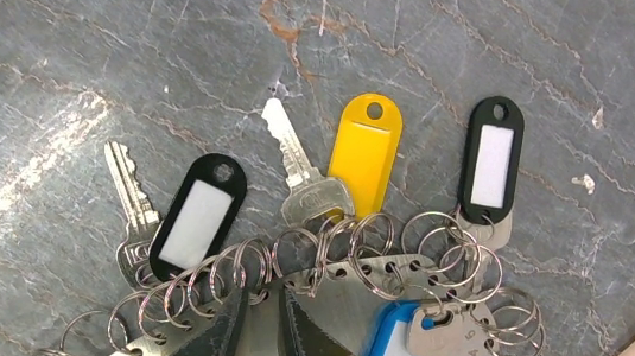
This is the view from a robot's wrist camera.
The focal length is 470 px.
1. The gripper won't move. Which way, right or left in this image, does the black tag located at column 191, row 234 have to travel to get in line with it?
Right
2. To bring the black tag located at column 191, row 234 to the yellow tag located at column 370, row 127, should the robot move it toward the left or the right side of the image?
Right
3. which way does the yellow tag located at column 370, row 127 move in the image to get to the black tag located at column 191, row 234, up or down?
Down
